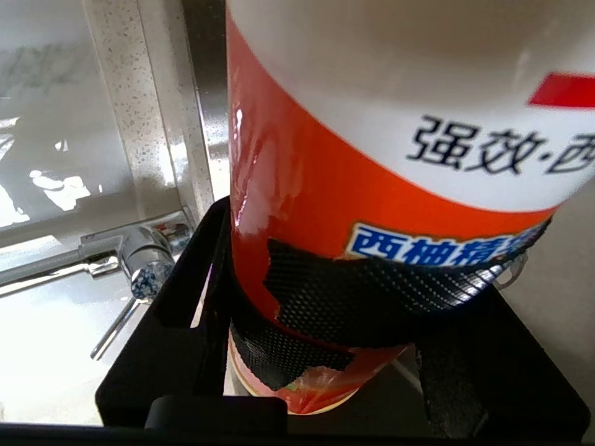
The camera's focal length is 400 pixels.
Does the photo show an orange detergent bottle? -> yes
Looking at this photo, what's the depth of the point at [45, 230] in m? Tell me briefly. -> Around 0.408 m.
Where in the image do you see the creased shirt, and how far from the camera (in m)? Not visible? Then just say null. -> null
